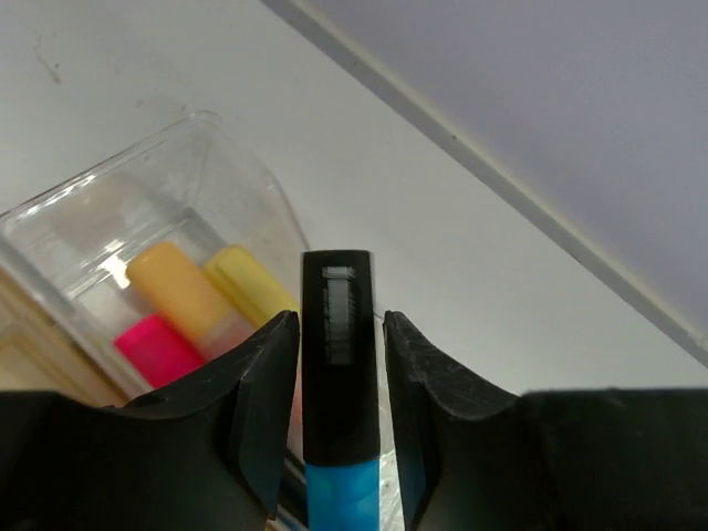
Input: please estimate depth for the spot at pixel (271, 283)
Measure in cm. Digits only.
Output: 18.8
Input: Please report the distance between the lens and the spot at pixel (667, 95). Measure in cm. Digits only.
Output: 24.6
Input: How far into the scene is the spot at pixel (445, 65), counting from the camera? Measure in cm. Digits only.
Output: 29.4
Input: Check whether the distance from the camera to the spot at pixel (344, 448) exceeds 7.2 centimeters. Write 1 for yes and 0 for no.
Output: 1
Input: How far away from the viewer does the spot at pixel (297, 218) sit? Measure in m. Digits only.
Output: 0.229
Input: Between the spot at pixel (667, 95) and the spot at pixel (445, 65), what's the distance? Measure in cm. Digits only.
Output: 13.4
